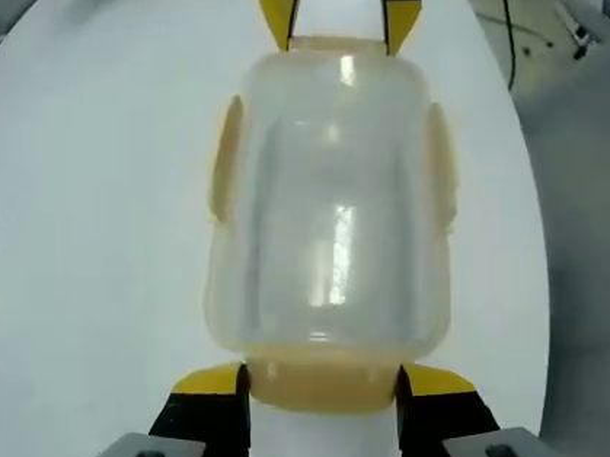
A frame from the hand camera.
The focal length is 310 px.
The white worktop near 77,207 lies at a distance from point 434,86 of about 35 cm.
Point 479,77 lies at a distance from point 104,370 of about 44 cm.
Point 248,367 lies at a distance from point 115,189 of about 21 cm.
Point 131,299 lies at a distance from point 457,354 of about 24 cm.
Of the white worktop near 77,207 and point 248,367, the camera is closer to point 248,367.
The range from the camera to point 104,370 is 19 cm.
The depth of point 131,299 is 20 cm.
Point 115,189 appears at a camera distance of 23 cm.
